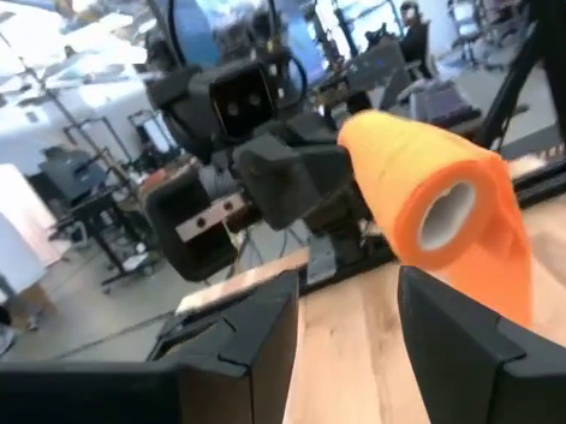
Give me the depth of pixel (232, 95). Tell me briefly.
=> 27.5 cm or so.
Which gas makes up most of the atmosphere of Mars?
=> Carbon dioxide
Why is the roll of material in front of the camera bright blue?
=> It isn't blue; the roll is bright orange.
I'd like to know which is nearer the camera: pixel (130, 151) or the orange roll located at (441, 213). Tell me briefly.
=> The orange roll located at (441, 213), it seems.
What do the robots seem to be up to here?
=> Apparently handling or handing over a roll
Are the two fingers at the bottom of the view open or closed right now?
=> The gripper is open, with a clear gap between its fingers.
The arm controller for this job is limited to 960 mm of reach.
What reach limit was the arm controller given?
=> 960 mm
